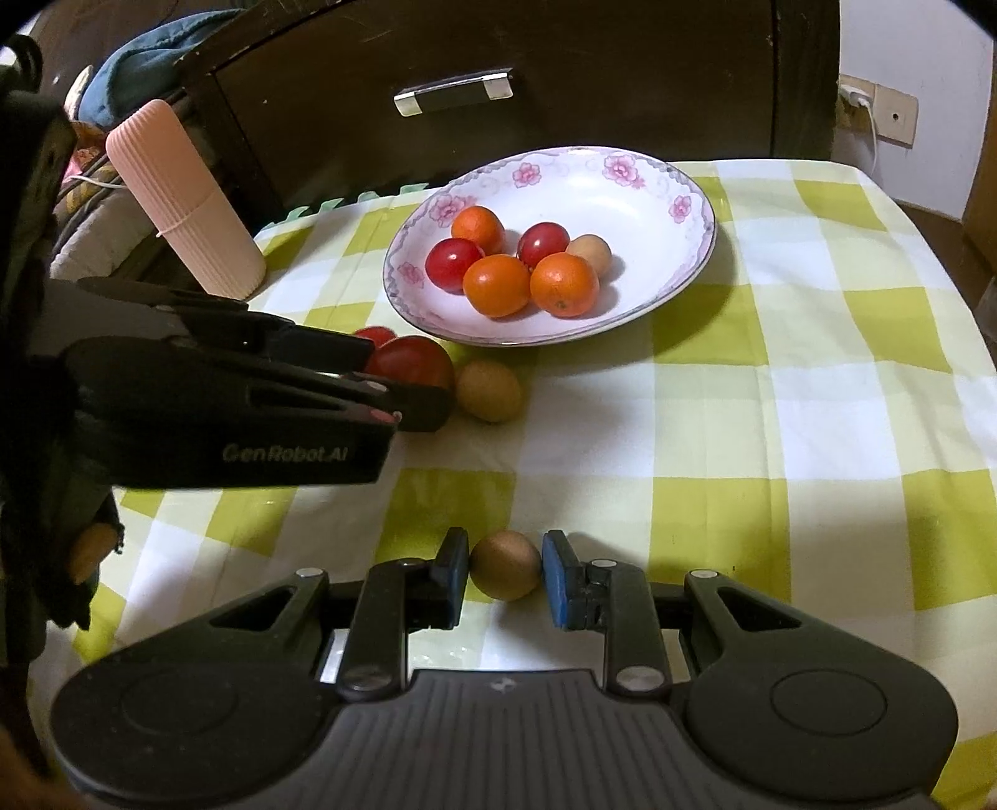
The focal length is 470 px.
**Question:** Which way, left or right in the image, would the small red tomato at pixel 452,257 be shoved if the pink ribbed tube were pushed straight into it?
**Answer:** Right.

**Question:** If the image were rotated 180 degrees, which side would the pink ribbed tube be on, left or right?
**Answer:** Right.

